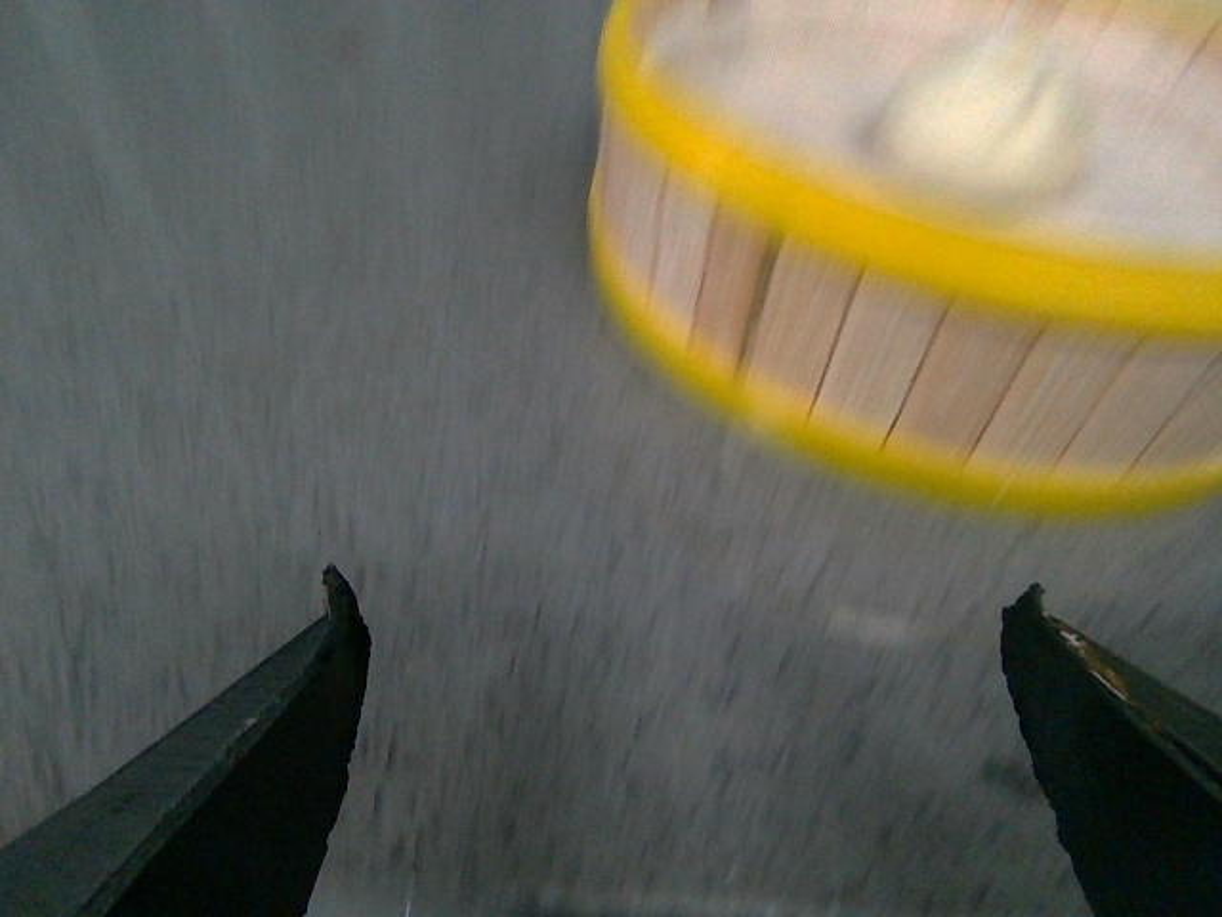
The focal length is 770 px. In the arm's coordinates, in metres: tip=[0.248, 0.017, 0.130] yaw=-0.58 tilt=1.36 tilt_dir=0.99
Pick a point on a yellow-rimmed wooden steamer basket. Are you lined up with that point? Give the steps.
Yellow-rimmed wooden steamer basket: at (1024, 362)
Going straight down, the gripper lands at: (647, 782)
Offset right in the image ≈ 0.069 m
Offset up in the image ≈ 0.059 m
Image right, in the arm's axes = (cos(yaw), sin(yaw)) = (cos(-0.58), sin(-0.58)) = (0.836, -0.548)
Image up, in the arm's axes = (-sin(yaw), cos(yaw)) = (0.548, 0.836)
Move = offset right × image right + offset up × image up = 0.069 × (0.836, -0.548) + 0.059 × (0.548, 0.836) = (0.090, 0.012) m
Target = tip + move = (0.248, 0.017) + (0.090, 0.012) = (0.338, 0.029) m
Length of the move = √(0.090² + 0.012²) = 0.091 m
Lined up (within 0.02 m)? 0.091 ≥ 0.02, so no
